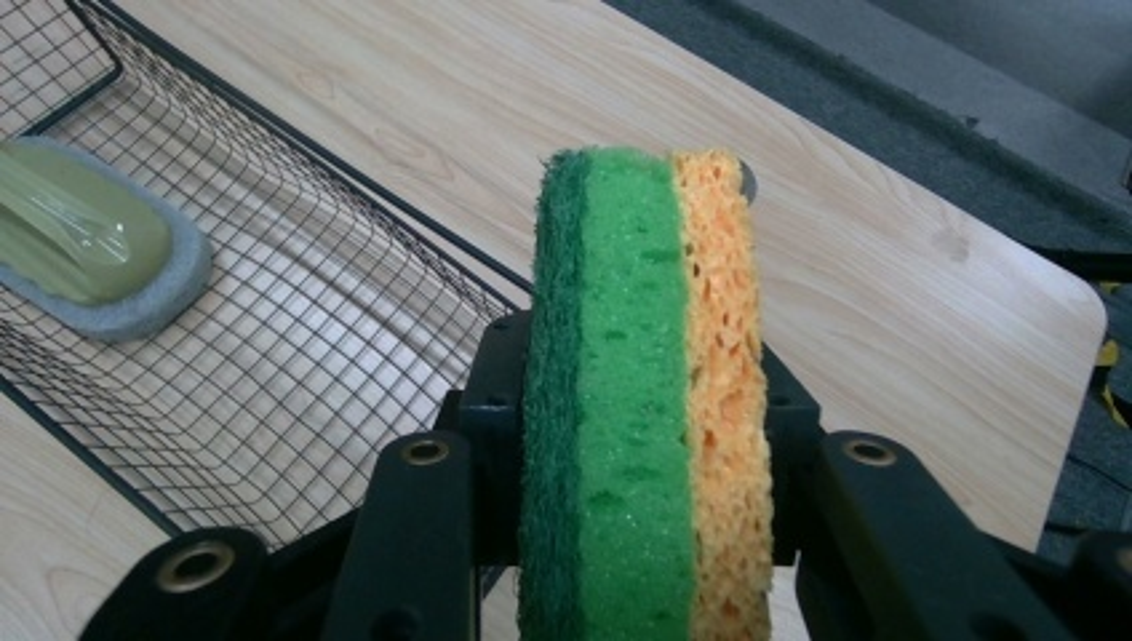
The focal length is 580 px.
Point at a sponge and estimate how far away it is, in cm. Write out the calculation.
Position in the image: (116, 308)
Opposite edges: (43, 311), (127, 180)
Size in the image = sqrt((127 - 43)**2 + (311 - 180)**2) = 156 px
Physical size ~ 7.7 cm
Depth = focal length * physical size / size in the image = 580 * 7.7 / 156 = 28.6 cm
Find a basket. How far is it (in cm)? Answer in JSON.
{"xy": [233, 415], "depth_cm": 29.1}
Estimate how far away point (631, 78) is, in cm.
39.7
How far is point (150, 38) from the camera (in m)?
0.283
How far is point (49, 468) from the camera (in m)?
0.276
